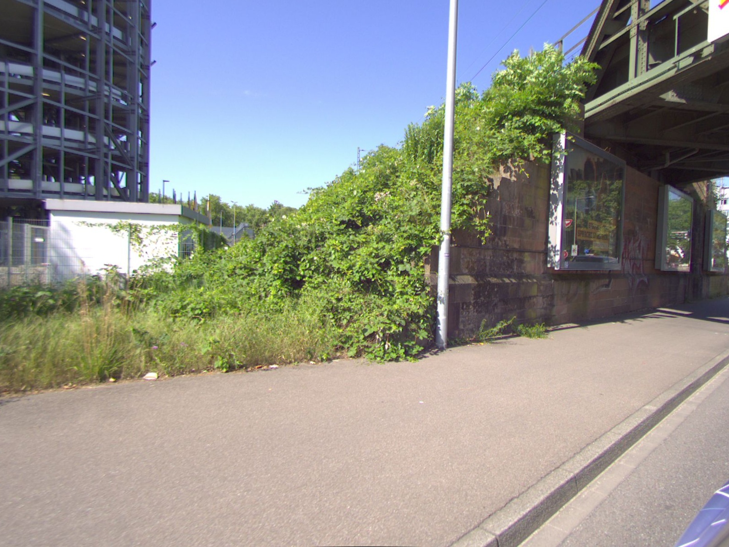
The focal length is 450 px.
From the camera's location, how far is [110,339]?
501cm

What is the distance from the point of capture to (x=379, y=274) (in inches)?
272

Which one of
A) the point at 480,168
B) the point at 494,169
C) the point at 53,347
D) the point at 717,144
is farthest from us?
the point at 717,144

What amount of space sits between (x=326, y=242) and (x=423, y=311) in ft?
8.00

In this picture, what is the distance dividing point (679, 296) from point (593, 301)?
880 centimetres

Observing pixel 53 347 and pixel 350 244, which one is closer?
pixel 53 347

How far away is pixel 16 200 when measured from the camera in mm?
34625

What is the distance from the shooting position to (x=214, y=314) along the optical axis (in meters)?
6.77

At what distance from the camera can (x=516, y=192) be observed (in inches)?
340

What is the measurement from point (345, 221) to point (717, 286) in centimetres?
2278

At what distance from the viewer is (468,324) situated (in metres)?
7.51

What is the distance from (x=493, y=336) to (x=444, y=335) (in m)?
1.42

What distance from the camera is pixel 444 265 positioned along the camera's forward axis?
22.0 feet

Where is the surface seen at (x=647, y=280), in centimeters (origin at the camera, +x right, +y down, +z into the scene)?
(900, 21, 1430)

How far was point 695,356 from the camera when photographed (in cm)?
693

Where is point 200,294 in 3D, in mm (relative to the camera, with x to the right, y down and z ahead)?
(-2523, 311, 6962)

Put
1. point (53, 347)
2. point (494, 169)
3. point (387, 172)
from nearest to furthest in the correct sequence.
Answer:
point (53, 347), point (494, 169), point (387, 172)

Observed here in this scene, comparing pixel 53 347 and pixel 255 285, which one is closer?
pixel 53 347

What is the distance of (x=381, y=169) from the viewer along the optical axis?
9012mm

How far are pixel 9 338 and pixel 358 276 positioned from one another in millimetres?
4403

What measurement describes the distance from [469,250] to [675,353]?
3.61 m

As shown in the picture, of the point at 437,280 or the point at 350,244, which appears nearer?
the point at 437,280

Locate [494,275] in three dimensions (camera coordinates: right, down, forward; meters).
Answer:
(2.33, 0.04, 8.07)
